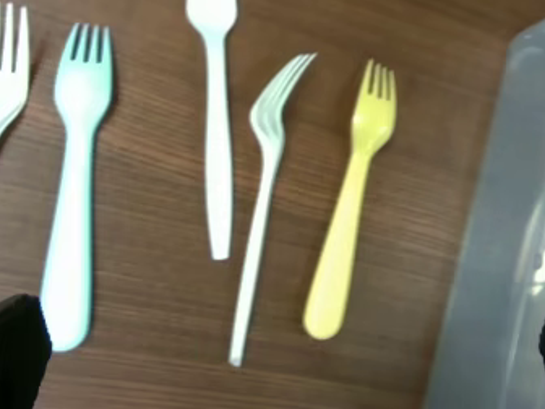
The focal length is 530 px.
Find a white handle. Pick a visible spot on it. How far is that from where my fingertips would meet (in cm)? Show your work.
Where the fingertips would meet: at (294, 321), depth ≈ 9.5 cm
White handle: at (65, 296), depth ≈ 24.4 cm
Ahead = object depth - fingertip depth = 24.4 - 9.5 = 14.9 cm
Right of the fingertips ≈ -10.8 cm
Down from the fingertips ≈ 4.2 cm
Straight-line distance = √(ahead² + right² + down²) = √(14.9² + (-10.8)² + 4.2²) = 18.9 cm
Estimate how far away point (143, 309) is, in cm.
25.9
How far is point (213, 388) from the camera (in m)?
0.26
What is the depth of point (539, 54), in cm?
32.0
